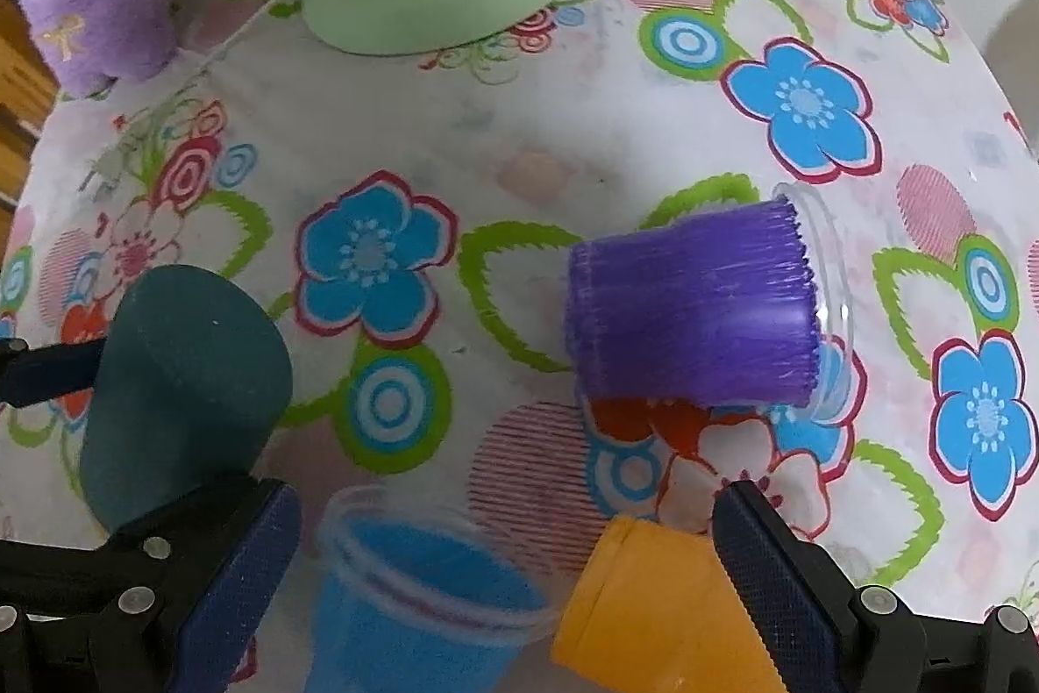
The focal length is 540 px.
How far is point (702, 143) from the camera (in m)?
0.223
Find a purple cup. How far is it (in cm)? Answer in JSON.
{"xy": [691, 307], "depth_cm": 14.4}
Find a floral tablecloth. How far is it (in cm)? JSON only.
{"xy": [555, 132], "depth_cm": 23.3}
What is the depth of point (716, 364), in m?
0.145
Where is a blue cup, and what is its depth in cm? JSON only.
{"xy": [405, 648], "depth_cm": 12.1}
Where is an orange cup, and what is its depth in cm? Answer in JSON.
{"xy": [672, 641], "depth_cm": 12.2}
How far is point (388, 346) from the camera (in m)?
0.216
